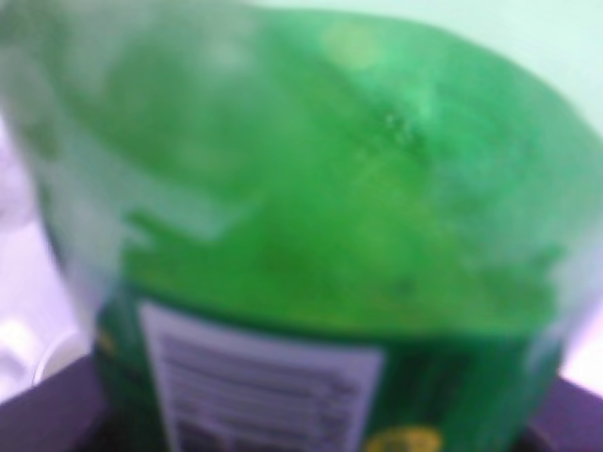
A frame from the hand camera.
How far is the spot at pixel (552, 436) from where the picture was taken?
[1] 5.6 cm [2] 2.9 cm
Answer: [1]
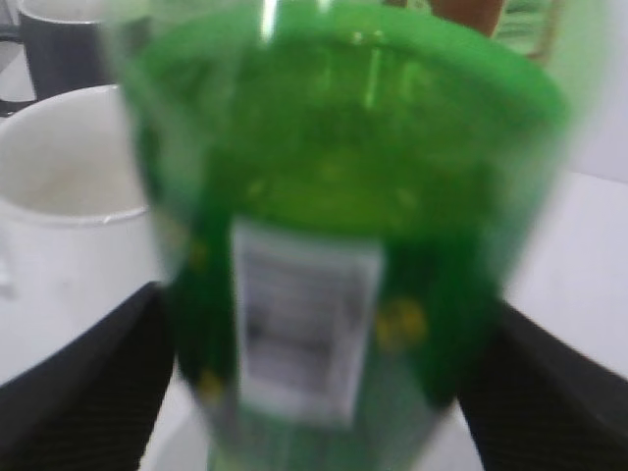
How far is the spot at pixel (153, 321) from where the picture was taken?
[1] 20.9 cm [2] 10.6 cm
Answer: [2]
